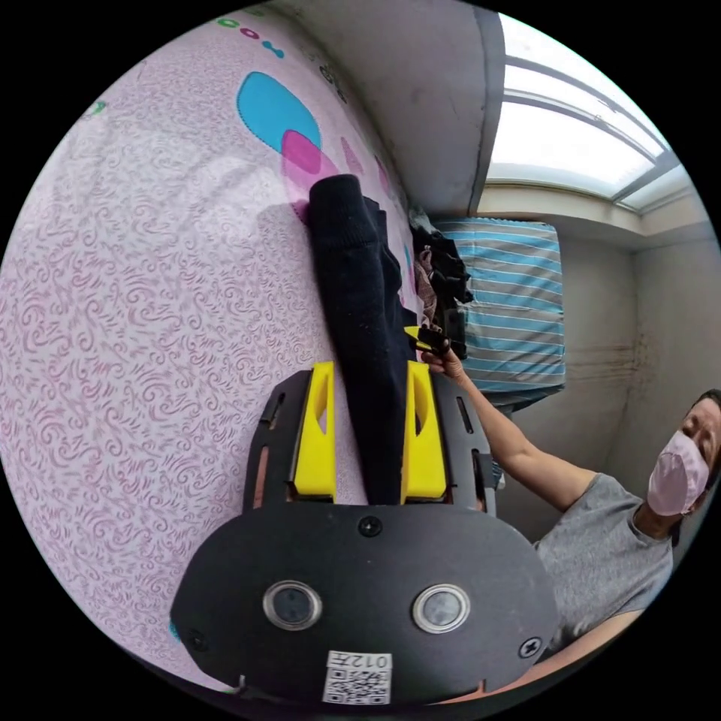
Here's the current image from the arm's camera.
<question>how far away is the spot at (457, 197) from the camera in this shot
Answer in centimetres. Leave out the unit.</question>
<answer>105.5</answer>
<question>Camera distance of the spot at (342, 432), in centimetres? Leave out the unit.</question>
<answer>22.3</answer>
<question>Length of the straight line joining the spot at (191, 286) and the spot at (439, 245), in centimetres? Leave out the unit.</question>
<answer>118.1</answer>
<question>Can you estimate how far the spot at (457, 197) is from the spot at (372, 392), in centimetres? Leave out the unit.</question>
<answer>154.5</answer>
<question>Range to the spot at (191, 286), in centimetres? Leave out the unit.</question>
<answer>8.3</answer>
